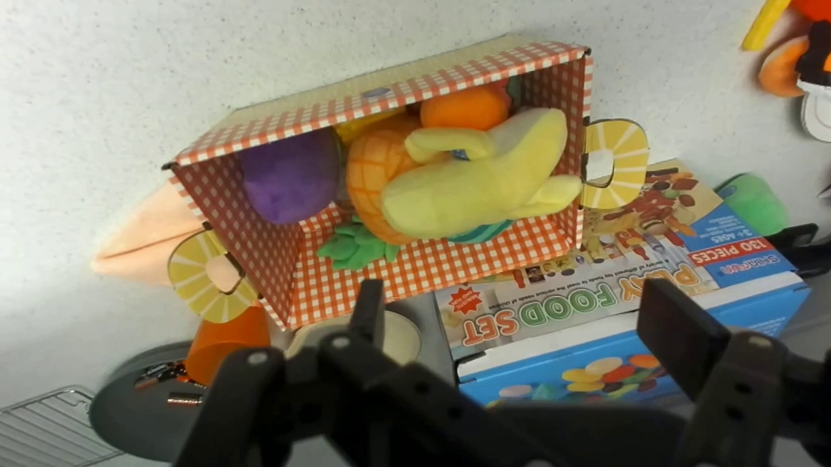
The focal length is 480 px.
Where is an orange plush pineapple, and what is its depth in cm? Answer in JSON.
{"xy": [372, 172], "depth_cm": 32.8}
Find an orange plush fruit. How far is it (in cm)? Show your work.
Location: (463, 109)
Edge pixels: (421, 119), (509, 103)
Size in pixels = √((509 − 421)² + (119 − 103)²) = 89 px
Physical size ≈ 6.0 cm
Depth = focal length × physical size / size in pixels = 480 × 6.0 / 89 = 32.4 cm
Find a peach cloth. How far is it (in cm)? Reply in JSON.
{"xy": [150, 237], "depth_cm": 43.0}
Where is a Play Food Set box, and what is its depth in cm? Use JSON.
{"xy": [585, 304], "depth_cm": 38.2}
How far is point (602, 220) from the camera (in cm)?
44.2
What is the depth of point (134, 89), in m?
0.347
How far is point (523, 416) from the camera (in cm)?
9.2
